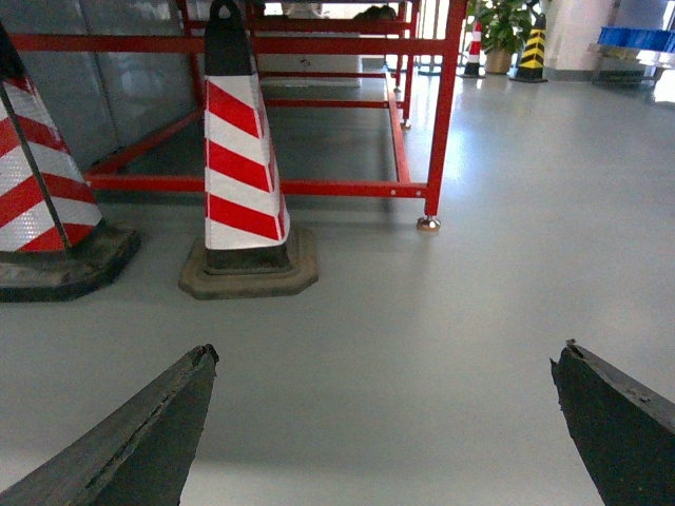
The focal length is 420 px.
Query: Need depth of the spot at pixel <82, 291> from the camera. Answer in cm. No need to be exact. Don't use digits.
Result: One hundred seven centimetres
Query: Not the pixel distance, the real one: how far is the spot at pixel <82, 291> from the spot at pixel <40, 278>? Answer in cm. No need to be exact. Don't use digits.
Result: Ten centimetres
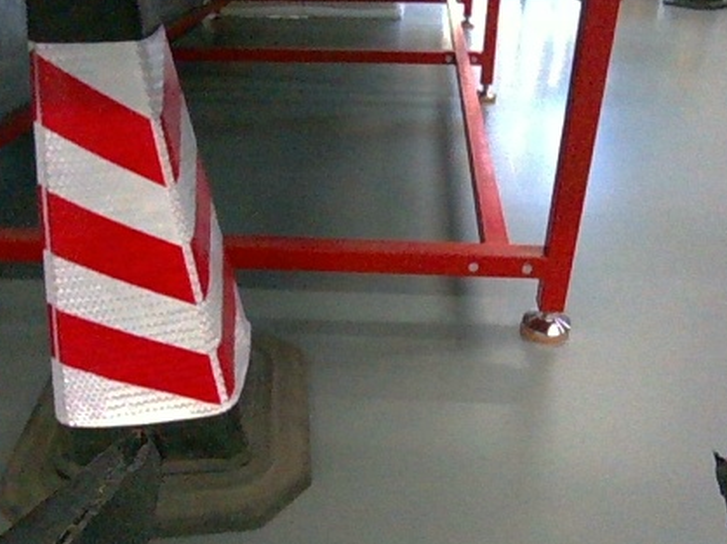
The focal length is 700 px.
Query: Need depth of the spot at pixel <578, 68> from the camera. Answer in cm. No need to be exact. Don't use digits.
Result: Ninety centimetres
Query: Not the pixel distance, the real one: how far is the spot at pixel <301, 499> from the spot at pixel <106, 6>? Answer in cm. No need to be exact. Don't use digits.
Result: Fifty-seven centimetres
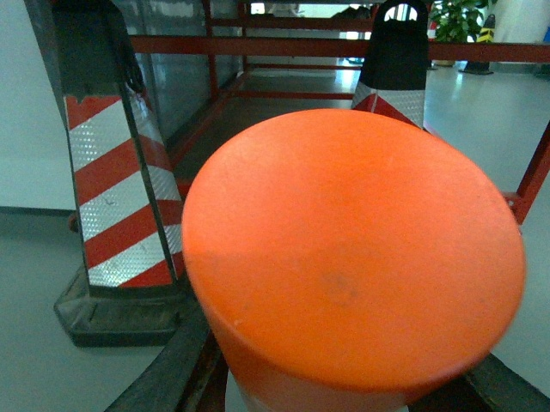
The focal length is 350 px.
Query: Need depth of the spot at pixel <94, 124> from the camera. Answer in cm. No need to be exact. Don't use digits.
Result: Sixty-one centimetres
Query: Not the pixel distance, the real one: how far is the spot at pixel <341, 190> from the spot at pixel <177, 190>? Answer in cm. No need to be exact. Don't use digits.
Result: Seventy-seven centimetres
